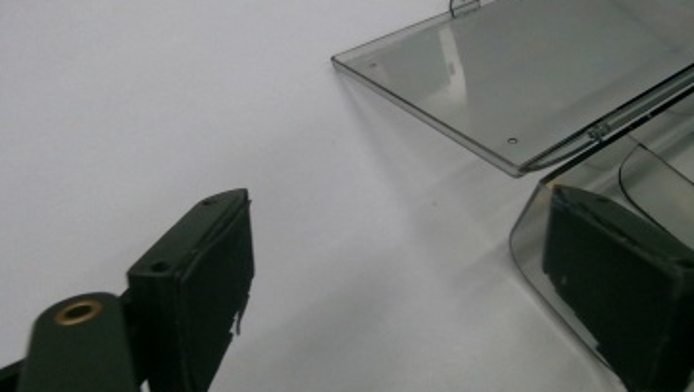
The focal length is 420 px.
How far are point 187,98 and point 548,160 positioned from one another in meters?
0.164

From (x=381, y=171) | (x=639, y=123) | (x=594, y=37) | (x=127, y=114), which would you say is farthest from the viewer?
(x=594, y=37)

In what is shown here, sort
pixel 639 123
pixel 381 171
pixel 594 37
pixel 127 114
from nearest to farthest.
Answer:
1. pixel 639 123
2. pixel 381 171
3. pixel 127 114
4. pixel 594 37

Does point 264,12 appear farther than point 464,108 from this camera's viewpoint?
Yes

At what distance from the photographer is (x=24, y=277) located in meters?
0.155

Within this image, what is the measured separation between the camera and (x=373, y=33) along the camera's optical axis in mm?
230

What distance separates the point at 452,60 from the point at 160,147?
0.492 feet

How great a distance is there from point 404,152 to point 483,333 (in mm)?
81

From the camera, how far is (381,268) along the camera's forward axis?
154 mm

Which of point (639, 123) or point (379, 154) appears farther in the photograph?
point (379, 154)

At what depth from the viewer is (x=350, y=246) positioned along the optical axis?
0.522 feet

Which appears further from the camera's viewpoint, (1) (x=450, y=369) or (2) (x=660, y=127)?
(2) (x=660, y=127)

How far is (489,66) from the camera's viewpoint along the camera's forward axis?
21.3 cm

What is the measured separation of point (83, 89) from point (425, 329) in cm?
19.7

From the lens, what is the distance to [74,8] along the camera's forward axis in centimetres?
24.5

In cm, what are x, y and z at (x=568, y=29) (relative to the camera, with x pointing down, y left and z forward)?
(-9.4, -12.5, 23.0)

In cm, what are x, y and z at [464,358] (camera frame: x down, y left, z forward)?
(5.3, -3.8, 13.6)

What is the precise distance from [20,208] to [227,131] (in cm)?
8.8

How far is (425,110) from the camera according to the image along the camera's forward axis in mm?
197

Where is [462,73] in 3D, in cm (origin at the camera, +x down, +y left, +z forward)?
(-6.2, -5.9, 21.1)

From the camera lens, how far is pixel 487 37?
0.226m

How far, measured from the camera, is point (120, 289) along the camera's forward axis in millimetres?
151

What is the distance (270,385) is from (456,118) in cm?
13.7
